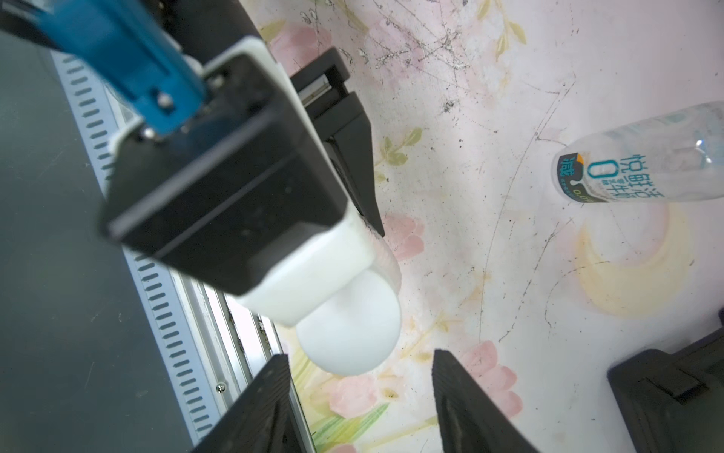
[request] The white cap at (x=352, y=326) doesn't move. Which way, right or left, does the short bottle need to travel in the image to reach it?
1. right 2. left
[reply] 2
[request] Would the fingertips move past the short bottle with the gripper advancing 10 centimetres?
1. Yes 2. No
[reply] 2
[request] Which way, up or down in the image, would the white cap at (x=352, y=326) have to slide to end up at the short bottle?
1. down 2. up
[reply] 2
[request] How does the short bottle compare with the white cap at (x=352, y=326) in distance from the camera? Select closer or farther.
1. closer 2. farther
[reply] 2
